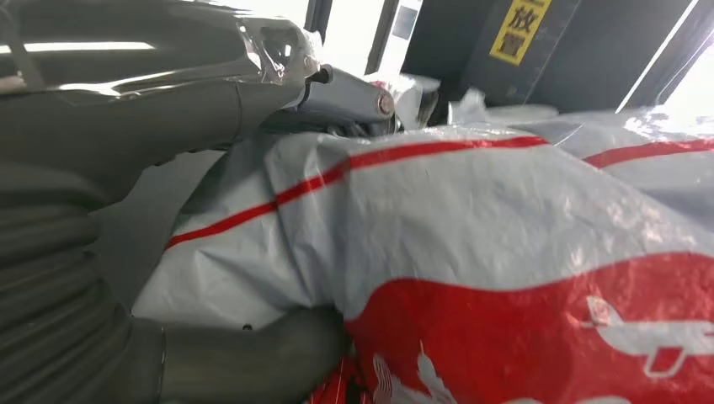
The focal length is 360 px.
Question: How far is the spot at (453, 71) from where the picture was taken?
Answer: ~27.8 cm.

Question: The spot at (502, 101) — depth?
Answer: ~27.1 cm.

